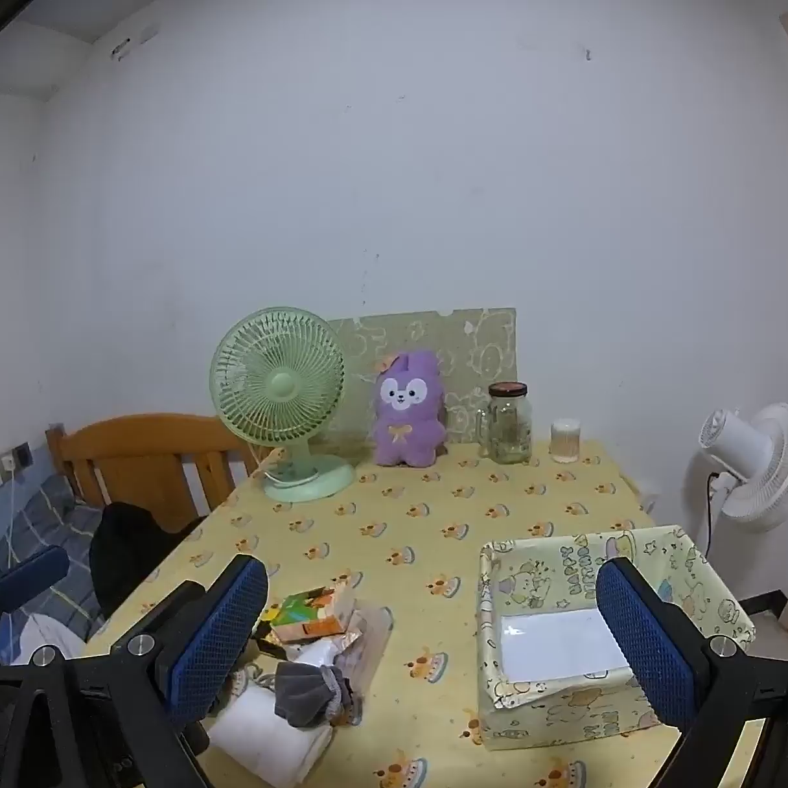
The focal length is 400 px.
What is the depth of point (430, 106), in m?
0.604
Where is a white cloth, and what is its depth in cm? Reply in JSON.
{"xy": [280, 753], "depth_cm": 21.6}
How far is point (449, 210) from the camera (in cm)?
69.1
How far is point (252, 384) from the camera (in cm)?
54.1
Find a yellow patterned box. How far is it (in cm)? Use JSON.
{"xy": [532, 580], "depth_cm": 34.3}
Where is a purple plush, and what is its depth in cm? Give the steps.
Position in the image: (409, 390)
Endpoints: (409, 352), (409, 464)
Span in pixels = 464 - 352 = 112 px
Physical span ≈ 22.2 cm
Distance from the camera = focal length × physical span / span in pixels = 400 × 22.2 / 112 = 79.3 cm
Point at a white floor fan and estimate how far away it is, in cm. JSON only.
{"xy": [766, 457], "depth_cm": 59.8}
